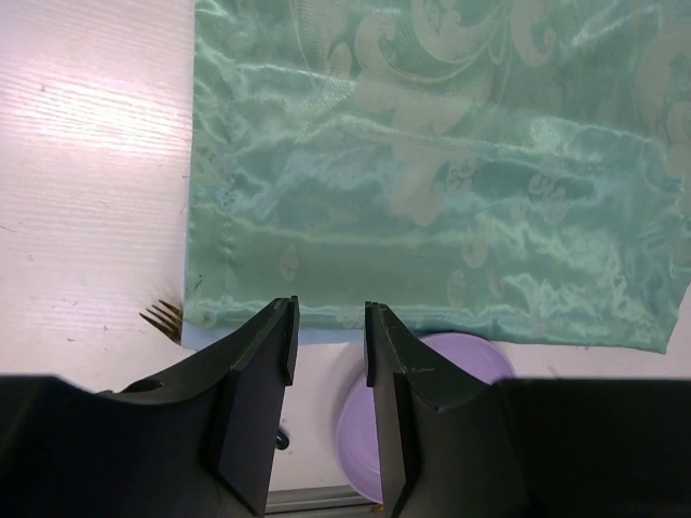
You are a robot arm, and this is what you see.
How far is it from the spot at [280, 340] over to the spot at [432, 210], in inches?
10.6 in.

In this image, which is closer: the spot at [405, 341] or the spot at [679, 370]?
The spot at [405, 341].

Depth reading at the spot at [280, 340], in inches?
5.1 in.

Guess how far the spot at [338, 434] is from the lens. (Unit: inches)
15.7 in.

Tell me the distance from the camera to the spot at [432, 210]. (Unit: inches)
14.6 in.

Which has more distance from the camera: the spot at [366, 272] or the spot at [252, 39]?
The spot at [366, 272].

